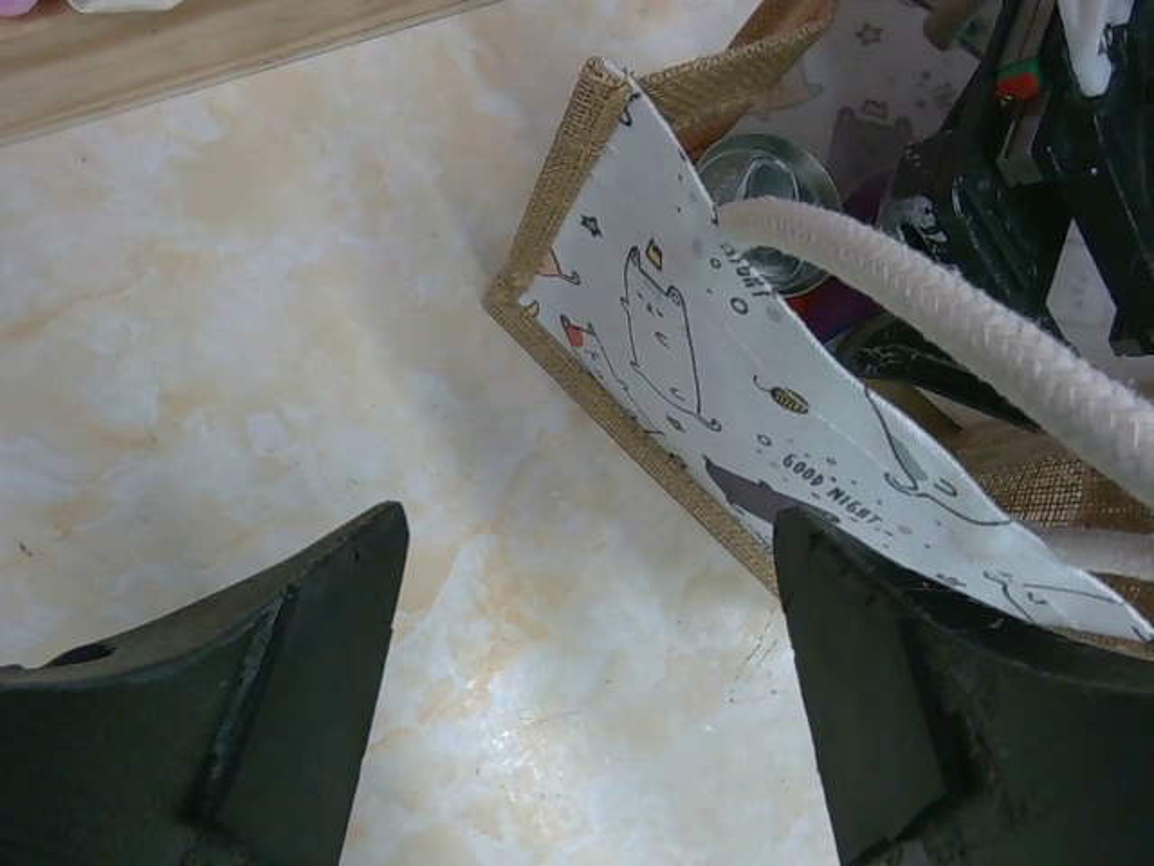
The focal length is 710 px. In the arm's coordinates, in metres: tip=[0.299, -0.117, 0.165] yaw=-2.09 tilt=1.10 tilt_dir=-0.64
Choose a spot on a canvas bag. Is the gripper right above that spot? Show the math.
Canvas bag: at (747, 424)
Going straight down, the gripper lands at: (510, 554)
Error right in the image ≈ 0.057 m
Error up in the image ≈ 0.034 m
Image right, in the arm's axes = (cos(yaw), sin(yaw)) = (cos(-2.09), sin(-2.09)) = (-0.496, -0.868)
Image up, in the arm's axes = (-sin(yaw), cos(yaw)) = (0.868, -0.496)
Move = error right × image right + error up × image up = 0.057 × (-0.496, -0.868) + 0.034 × (0.868, -0.496) = (0.001, -0.066) m
New position = tip + move = (0.299, -0.117) + (0.001, -0.066) = (0.300, -0.183) m
Length of the move = √(0.001² + (-0.066)²) = 0.066 m
Lined up (within 0.02 m)? 0.066 ≥ 0.02, so no
